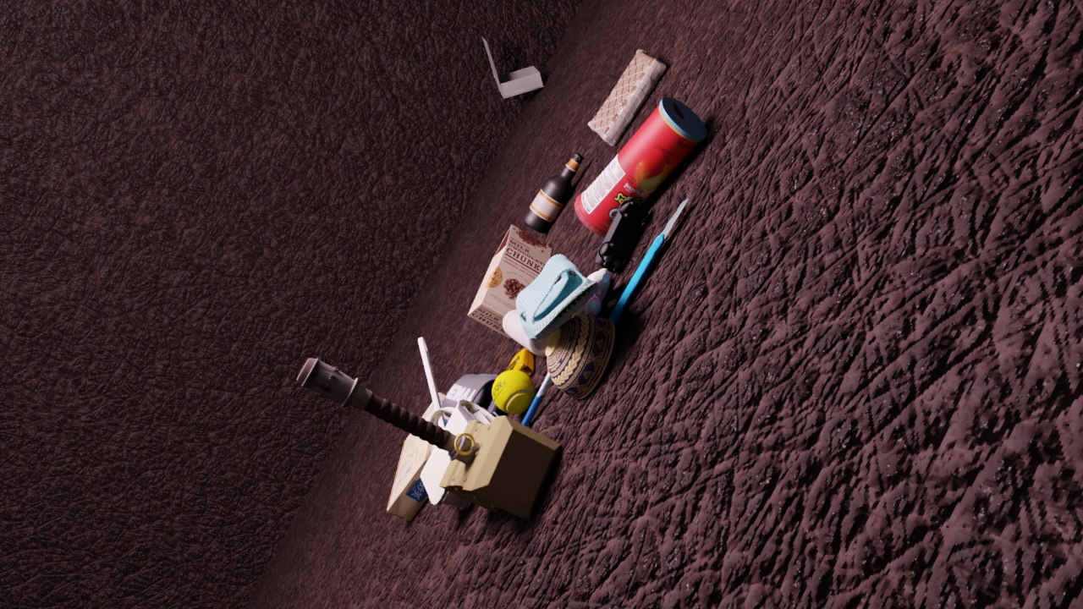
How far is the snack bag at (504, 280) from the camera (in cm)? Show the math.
Edges: (534, 233), (484, 325)
Real size parallel to the image plane ≈ 20.3 cm
Size in the image = √((534 - 484)² + (325 - 233)²) = 105 px
Focal length ≈ 780 px
Depth = focal length × real size / size in the image = 780 × 20.3 / 105 = 150.8 cm
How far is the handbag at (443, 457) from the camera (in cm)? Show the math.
Edges: (465, 400), (432, 504)
Real size parallel to the image plane ≈ 17.5 cm
Size in the image = √((465 - 432)² + (504 - 400)²) = 109 px
Depth = focal length × real size / size in the image = 780 × 17.5 / 109 = 125.2 cm
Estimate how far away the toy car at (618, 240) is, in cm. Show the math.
Edges: (633, 198), (610, 271)
Real size parallel to the image plane ≈ 11.2 cm
Size in the image = √((633 - 610)² + (271 - 198)²) = 77 px
Depth = focal length × real size / size in the image = 780 × 11.2 / 77 = 113.5 cm
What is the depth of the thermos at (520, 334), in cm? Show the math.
Edges: (503, 316), (548, 354)
Real size parallel to the image plane ≈ 9.8 cm
Size in the image = √((548 - 503)² + (354 - 316)²) = 59 px
Depth = focal length × real size / size in the image = 780 × 9.8 / 59 = 129.6 cm
